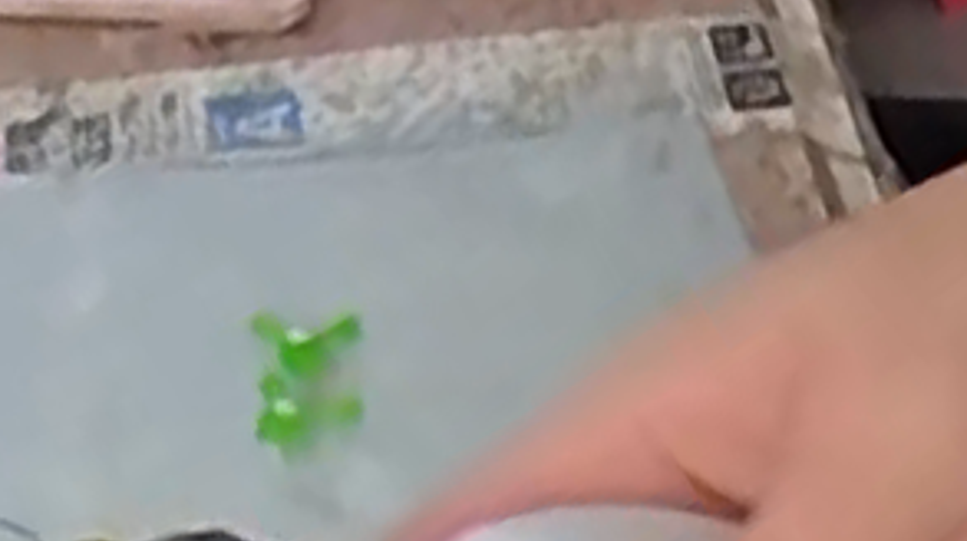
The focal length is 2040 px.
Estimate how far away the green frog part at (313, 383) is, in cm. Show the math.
Edges: (289, 323), (289, 454)
Real size ≈ 2.4 cm
Apparent size = 454 − 323 = 131 px
Depth = focal length × real size ÷ apparent size = 2040 × 2.4 ÷ 131 = 37.4 cm
